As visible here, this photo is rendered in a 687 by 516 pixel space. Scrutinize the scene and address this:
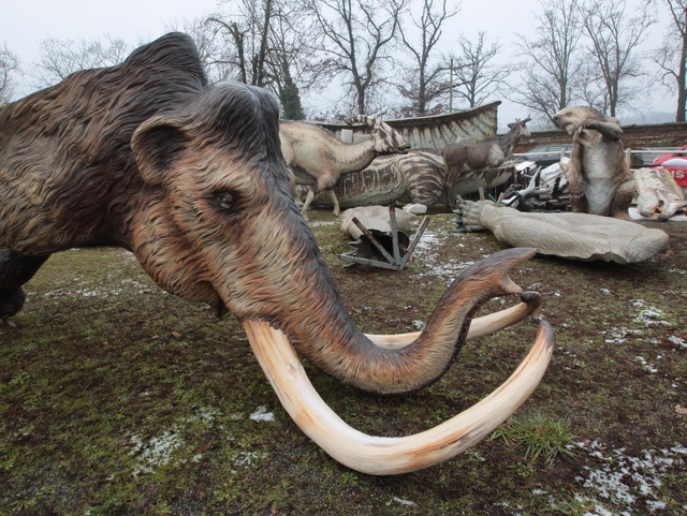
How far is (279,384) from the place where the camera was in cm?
152

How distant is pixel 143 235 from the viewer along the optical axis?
1707mm

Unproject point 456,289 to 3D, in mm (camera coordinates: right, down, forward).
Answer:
(345, 95, 1376)

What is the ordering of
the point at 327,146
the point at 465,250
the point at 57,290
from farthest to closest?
the point at 327,146, the point at 465,250, the point at 57,290

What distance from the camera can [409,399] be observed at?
188cm

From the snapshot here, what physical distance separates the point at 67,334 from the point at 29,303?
3.20 feet

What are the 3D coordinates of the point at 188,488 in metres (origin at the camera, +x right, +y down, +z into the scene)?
(-0.49, 0.74, 1.44)

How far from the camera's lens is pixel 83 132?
175 centimetres

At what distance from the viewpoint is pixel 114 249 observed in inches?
236

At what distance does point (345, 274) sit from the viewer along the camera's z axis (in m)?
4.48

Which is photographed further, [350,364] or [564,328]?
[564,328]

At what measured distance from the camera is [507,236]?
513cm

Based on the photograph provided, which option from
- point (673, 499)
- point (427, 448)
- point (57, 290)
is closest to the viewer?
point (427, 448)

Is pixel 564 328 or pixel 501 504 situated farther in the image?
pixel 564 328

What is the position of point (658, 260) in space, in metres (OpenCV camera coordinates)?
(3.08, 0.02, 4.42)

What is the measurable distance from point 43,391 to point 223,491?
1.21 m

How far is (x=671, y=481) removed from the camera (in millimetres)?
1473

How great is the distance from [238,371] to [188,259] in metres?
0.79

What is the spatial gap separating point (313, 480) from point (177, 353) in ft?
4.32

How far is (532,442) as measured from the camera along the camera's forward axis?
64.3 inches

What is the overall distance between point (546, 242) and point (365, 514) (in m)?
3.89

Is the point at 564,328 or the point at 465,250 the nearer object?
the point at 564,328

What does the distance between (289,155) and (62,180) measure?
6.29 metres
